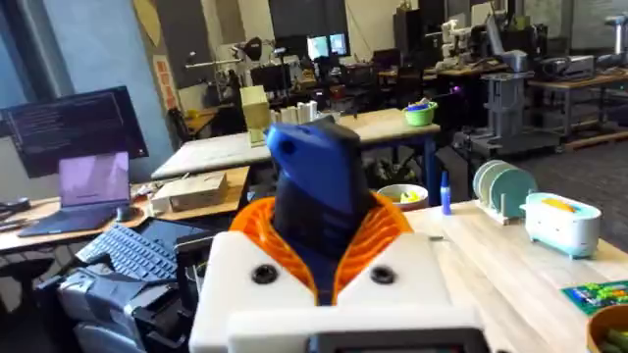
checking depth order, the surface at (455, 143) or the surface at (411, 167) nearer the camera?
A: the surface at (455, 143)
B: the surface at (411, 167)
-> B
Compute the depth of the surface at (54, 61) in camera coordinates.
A: 0.70 m
B: 5.80 m
C: 2.86 m
D: 1.41 m
-> C
Which sits closer to the camera, the surface at (150, 67) or the surface at (581, 103), in this frame?
A: the surface at (150, 67)
B: the surface at (581, 103)
-> A
What's the straight distance from the surface at (166, 292) over to the surface at (581, 103)?
A: 2.63 m
B: 5.00 m
-> B
I want to know how far the surface at (166, 292) is from the camera.
A: 0.79 m
B: 0.43 m
-> B
How far is the surface at (411, 167) located from the surface at (150, 67)?
A: 0.74 m
B: 2.35 m
C: 1.32 m
-> B
